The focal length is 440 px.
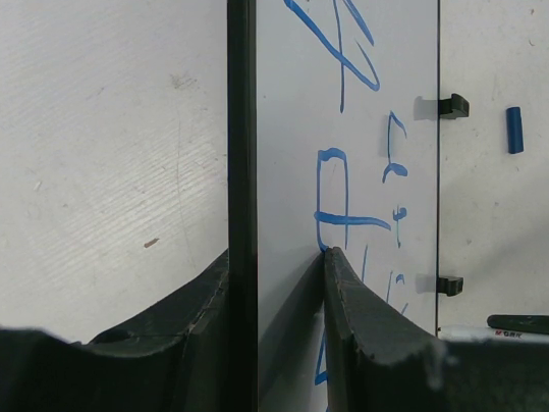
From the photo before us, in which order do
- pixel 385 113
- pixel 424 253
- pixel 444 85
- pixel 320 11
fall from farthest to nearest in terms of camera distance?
pixel 444 85
pixel 424 253
pixel 385 113
pixel 320 11

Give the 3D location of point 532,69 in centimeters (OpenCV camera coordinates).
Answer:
(23.8, -12.5, 38.9)

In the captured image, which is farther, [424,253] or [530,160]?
[530,160]

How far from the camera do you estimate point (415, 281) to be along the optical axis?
28.2cm

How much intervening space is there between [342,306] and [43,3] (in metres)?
0.355

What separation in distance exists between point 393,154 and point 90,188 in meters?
0.238

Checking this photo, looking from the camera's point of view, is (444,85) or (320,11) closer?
(320,11)

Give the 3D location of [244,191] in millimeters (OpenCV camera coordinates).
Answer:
(-7, -3, 101)

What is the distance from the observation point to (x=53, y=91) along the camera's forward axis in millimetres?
341

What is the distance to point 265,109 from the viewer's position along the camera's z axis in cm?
10.6

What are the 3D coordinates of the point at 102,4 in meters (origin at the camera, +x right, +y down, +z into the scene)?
(-0.131, -0.154, 0.343)

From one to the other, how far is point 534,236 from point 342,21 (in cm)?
33.9

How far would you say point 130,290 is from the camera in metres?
0.353

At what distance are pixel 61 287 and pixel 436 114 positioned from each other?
32.5cm

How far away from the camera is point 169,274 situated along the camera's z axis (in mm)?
356

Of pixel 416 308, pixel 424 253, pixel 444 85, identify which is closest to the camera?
pixel 416 308

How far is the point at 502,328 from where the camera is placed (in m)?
0.251

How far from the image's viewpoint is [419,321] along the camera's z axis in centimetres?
29.5

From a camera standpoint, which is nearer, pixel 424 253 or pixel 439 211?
pixel 424 253

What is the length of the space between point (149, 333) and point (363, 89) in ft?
0.436

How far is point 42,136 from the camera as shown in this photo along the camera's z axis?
0.341 metres

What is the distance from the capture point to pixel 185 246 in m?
0.357

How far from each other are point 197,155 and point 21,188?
0.433 feet
